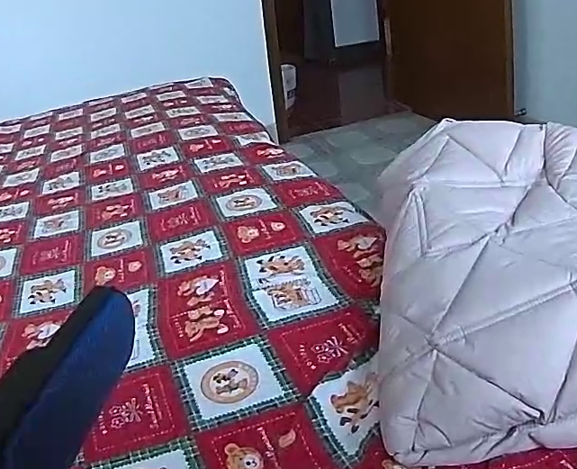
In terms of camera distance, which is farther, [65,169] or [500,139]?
[65,169]

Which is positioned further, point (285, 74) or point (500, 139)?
point (285, 74)

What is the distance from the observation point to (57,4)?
6.737 ft

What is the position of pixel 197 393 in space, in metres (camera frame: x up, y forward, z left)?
(-0.137, 0.457, 0.079)

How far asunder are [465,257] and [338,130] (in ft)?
7.926

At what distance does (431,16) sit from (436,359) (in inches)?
96.57

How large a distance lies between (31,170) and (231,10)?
1.617 metres

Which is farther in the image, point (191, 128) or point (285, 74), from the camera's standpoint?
point (285, 74)

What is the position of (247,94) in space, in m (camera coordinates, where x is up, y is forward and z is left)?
(0.640, 2.520, 0.198)

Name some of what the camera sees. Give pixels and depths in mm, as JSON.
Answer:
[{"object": "bedspread", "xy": [13, 231], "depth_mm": 771}]

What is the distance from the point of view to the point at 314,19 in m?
4.045

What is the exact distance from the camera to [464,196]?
1.501 ft

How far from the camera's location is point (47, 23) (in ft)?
6.797

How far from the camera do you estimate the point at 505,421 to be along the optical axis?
1.063 ft

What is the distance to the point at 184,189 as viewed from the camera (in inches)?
33.38

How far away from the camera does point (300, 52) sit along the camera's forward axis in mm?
4087

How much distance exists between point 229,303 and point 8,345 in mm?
243

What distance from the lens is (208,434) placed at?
0.416 m
